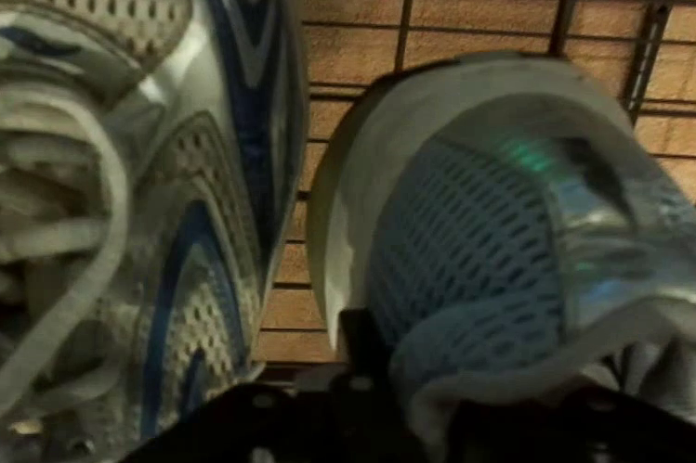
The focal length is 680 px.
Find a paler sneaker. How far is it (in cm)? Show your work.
Position in the image: (505, 229)
Endpoints: (393, 380), (663, 170)
Apparent size = sqrt((663 - 393)^2 + (380 - 170)^2) = 342 px
Actual size: about 6.4 cm
Distance = focal length * actual size / apparent size = 680 * 6.4 / 342 = 12.7 cm
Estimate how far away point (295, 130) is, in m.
0.171
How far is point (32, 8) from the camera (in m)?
0.129
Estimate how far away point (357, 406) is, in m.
0.118
